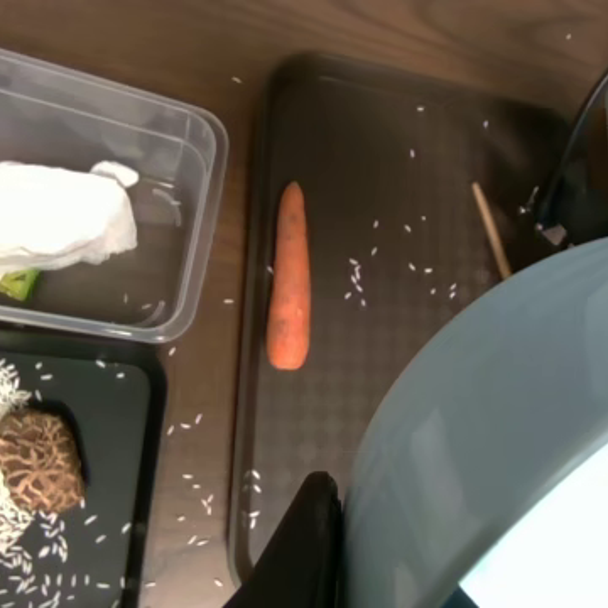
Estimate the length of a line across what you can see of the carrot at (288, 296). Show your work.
Real span: about 13.6 cm
Edges: (288, 184), (288, 370)
Span in the image = 370 - 184 = 186 px
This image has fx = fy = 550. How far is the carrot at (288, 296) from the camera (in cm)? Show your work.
Distance = focal length * real span / span in the image = 550 * 13.6 / 186 = 40.2 cm
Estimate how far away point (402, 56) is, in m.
0.468
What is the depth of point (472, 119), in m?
0.477
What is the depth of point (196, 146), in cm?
32.6
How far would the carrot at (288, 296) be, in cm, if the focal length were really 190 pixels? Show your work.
Distance = focal length * real span / span in the image = 190 * 13.6 / 186 = 13.9 cm
